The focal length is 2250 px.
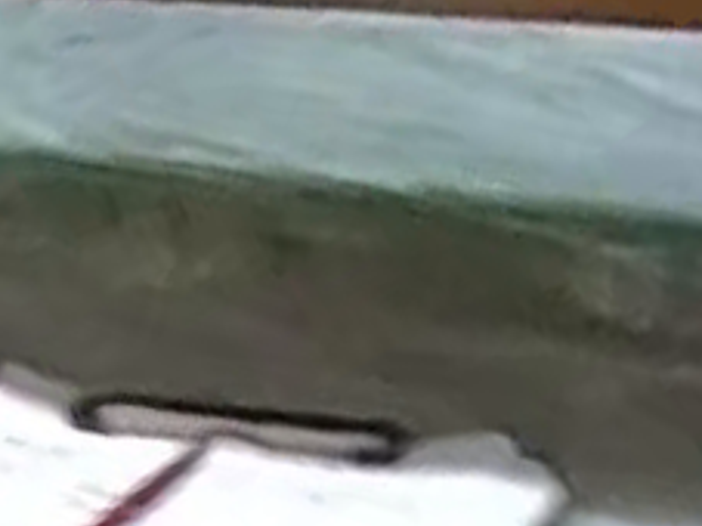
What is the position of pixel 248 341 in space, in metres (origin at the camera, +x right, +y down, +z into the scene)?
(-0.043, 0.034, 0.966)

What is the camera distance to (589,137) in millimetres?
1035

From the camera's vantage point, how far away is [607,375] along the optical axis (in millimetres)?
942

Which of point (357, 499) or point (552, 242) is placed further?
point (552, 242)

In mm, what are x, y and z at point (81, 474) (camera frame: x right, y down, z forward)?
(-89, 70, 741)

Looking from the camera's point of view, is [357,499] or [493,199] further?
[493,199]

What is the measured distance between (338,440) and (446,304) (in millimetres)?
198

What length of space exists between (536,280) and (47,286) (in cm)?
20.7

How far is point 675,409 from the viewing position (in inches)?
37.00

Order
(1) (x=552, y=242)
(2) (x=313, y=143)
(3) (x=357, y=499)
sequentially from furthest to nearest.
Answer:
(2) (x=313, y=143)
(1) (x=552, y=242)
(3) (x=357, y=499)

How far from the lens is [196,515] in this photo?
715 mm

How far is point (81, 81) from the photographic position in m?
1.110

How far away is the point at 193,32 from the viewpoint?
117.3 centimetres

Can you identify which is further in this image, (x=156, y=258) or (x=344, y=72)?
(x=344, y=72)

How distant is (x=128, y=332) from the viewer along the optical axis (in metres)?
0.967

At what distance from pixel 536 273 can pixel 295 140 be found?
0.167 meters

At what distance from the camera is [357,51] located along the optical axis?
1.116 metres

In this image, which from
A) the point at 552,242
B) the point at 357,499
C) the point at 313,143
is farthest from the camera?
the point at 313,143

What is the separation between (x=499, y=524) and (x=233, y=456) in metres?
0.103

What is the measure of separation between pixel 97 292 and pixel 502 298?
17.2cm

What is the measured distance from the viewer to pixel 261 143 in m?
1.043

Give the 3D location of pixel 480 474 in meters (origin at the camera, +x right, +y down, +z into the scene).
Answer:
(0.041, 0.066, 0.713)

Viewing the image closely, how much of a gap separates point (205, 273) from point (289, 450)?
8.62 inches
